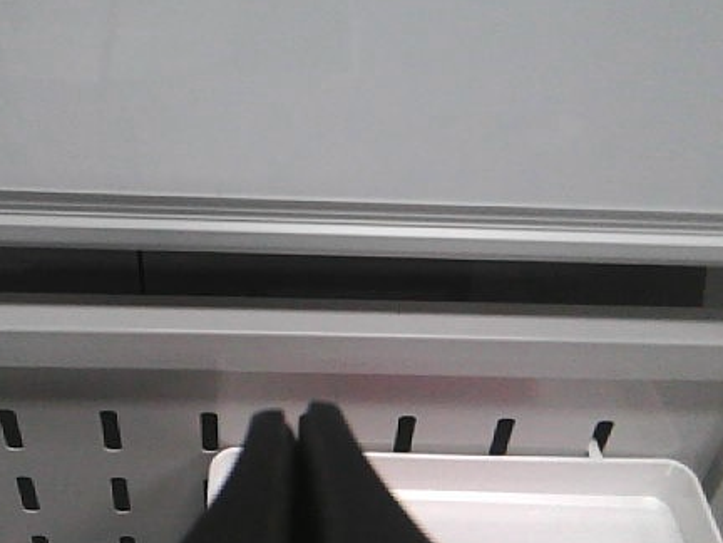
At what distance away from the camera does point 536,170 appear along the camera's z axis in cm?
28.5

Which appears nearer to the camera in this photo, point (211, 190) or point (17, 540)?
point (211, 190)

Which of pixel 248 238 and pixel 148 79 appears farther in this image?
pixel 248 238

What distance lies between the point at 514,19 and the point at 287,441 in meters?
0.192

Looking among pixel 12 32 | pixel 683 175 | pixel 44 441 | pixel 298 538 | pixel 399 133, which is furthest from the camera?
pixel 44 441

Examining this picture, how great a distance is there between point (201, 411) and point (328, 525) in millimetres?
269

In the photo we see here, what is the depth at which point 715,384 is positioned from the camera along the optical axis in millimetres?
358

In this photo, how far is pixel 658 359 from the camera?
0.325 m

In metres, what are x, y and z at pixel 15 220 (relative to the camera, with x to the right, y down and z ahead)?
(-0.114, -0.017, 0.263)

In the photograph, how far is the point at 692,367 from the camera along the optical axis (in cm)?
33.1

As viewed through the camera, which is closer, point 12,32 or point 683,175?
point 12,32

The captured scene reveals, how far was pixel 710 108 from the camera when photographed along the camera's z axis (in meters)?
0.289

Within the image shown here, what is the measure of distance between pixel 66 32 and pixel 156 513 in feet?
0.784

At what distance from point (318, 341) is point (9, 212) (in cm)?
12.0

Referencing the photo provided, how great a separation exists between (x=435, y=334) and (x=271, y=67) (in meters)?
0.117

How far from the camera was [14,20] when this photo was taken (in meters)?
0.225

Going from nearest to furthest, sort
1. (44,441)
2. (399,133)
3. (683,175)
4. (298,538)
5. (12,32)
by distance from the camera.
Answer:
(298,538), (12,32), (399,133), (683,175), (44,441)

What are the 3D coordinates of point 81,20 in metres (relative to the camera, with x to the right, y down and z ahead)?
(-0.080, -0.071, 0.228)

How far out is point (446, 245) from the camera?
28.2cm

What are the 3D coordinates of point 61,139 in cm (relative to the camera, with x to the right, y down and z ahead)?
(-9.4, -4.1, 25.0)

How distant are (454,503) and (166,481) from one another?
0.128 metres

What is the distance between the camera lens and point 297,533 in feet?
0.302

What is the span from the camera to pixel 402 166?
0.888 feet
